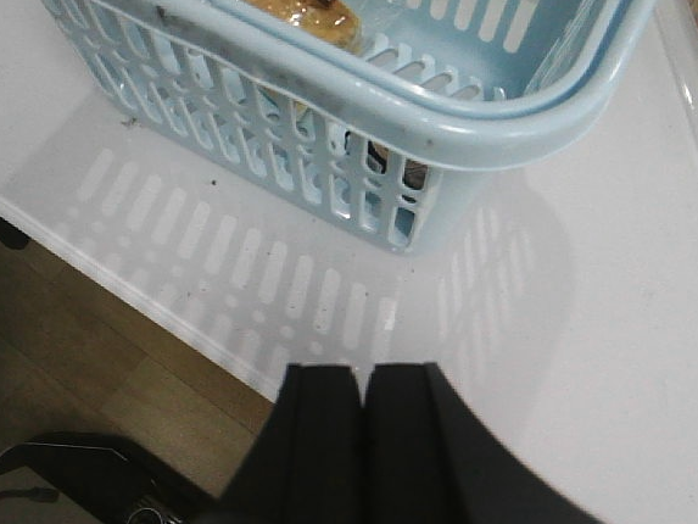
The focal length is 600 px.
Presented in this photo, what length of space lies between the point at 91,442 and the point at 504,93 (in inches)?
39.44

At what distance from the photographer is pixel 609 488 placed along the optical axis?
0.34 m

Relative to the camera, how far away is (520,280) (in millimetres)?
382

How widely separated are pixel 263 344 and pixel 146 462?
2.836 ft

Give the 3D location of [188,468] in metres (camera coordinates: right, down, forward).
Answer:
(-0.291, 0.373, 1.102)

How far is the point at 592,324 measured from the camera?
1.224 feet

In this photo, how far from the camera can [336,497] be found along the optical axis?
0.08 meters

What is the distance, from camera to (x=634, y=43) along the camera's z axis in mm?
219

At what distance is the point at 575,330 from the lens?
371mm

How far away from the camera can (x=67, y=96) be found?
1.378ft

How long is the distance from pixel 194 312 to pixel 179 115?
4.80 inches

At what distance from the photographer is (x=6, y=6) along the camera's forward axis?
0.45 meters

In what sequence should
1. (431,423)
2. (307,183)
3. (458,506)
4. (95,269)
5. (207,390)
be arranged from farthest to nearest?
(207,390) > (95,269) > (307,183) > (431,423) > (458,506)

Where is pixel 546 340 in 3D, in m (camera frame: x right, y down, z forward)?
(0.120, 0.048, 0.368)

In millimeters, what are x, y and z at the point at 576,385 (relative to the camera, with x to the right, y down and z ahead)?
(135, 73, 358)

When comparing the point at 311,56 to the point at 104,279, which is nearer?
the point at 311,56

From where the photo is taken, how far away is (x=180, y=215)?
0.39 m

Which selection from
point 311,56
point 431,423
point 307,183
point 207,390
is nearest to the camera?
point 431,423

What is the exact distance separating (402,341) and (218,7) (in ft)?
0.72

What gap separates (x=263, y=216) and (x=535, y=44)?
0.21 meters

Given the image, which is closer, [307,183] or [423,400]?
[423,400]

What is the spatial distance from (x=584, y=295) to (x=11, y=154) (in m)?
0.38
